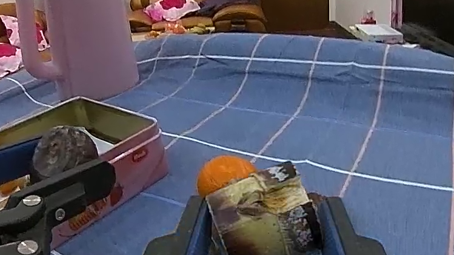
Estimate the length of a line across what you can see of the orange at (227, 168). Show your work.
Real size ≈ 4.0 cm
Edge pixels: (197, 183), (246, 160)
Size in pixels = √((246 - 197)² + (183 - 160)²) = 54 px
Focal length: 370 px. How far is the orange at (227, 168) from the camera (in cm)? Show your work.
Distance from the camera = focal length · real size / size in pixels = 370 · 4.0 / 54 = 27.4 cm
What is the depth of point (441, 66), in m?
0.397
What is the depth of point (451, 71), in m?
0.389
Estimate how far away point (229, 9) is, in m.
3.424
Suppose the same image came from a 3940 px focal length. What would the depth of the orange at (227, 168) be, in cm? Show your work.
Distance from the camera = focal length · real size / size in pixels = 3940 · 4.0 / 54 = 291.9 cm
